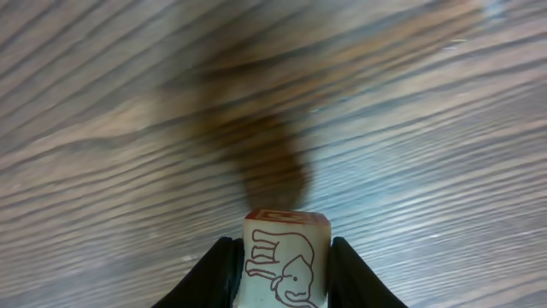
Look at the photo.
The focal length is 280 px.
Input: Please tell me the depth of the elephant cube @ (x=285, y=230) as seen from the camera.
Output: About 0.090 metres
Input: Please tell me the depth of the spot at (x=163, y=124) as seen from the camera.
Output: About 0.117 metres
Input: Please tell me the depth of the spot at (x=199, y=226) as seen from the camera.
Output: About 0.140 metres
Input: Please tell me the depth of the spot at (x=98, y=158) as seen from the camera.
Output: About 0.124 metres
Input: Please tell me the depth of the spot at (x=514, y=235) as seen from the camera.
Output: About 0.140 metres
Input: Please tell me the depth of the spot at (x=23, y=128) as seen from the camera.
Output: About 0.118 metres
